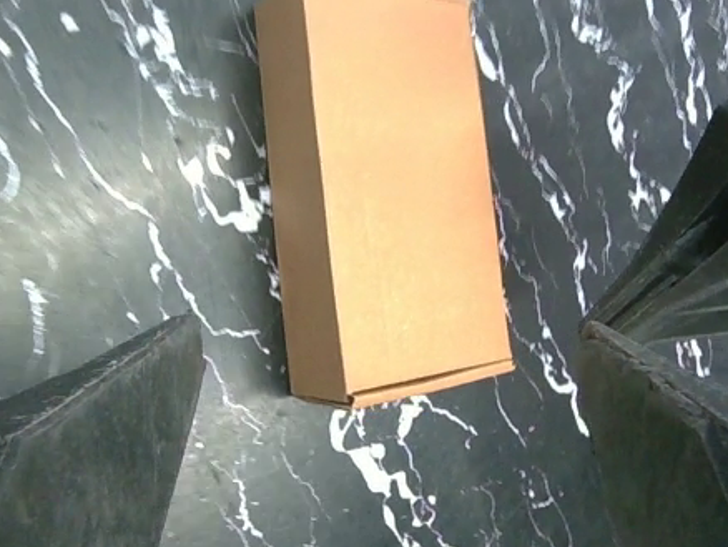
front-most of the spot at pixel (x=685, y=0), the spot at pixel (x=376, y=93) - the spot at pixel (x=376, y=93)
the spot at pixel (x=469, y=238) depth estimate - 295 millimetres
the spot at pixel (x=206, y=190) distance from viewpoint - 284 millimetres
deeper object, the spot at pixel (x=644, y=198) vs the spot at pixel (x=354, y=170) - the spot at pixel (x=644, y=198)
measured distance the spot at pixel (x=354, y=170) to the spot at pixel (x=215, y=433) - 124 millimetres
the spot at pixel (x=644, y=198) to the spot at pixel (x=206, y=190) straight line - 321 millimetres
